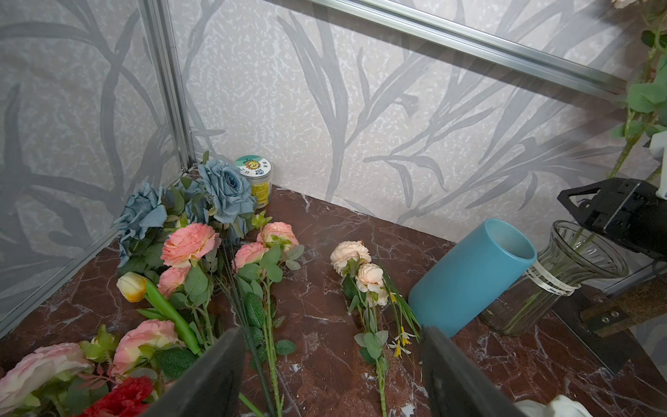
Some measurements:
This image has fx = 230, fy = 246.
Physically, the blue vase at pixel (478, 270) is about 0.21 metres in length.
